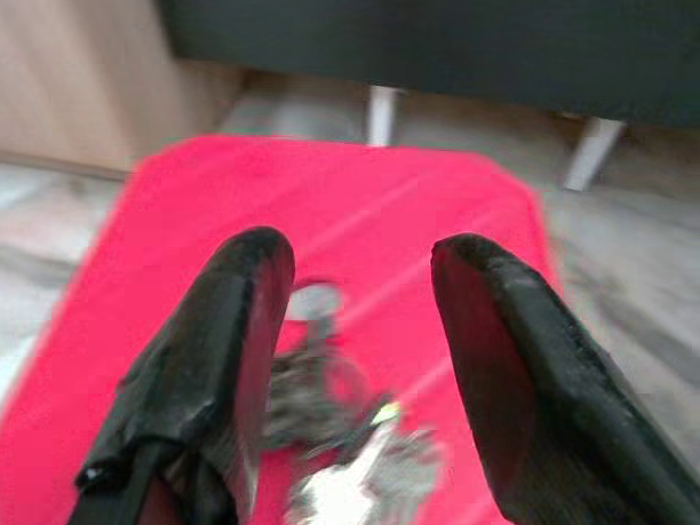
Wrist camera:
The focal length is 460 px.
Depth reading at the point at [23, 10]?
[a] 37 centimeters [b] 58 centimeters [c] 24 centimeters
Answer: [b]
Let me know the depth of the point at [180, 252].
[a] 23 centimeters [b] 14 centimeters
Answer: [a]
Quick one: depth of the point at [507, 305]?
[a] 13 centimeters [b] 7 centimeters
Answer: [b]
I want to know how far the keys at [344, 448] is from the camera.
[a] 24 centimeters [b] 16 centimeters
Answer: [b]
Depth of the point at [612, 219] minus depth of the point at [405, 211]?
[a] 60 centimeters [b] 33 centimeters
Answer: [a]
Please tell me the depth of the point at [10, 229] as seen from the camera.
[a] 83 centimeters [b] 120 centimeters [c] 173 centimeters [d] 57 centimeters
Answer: [a]
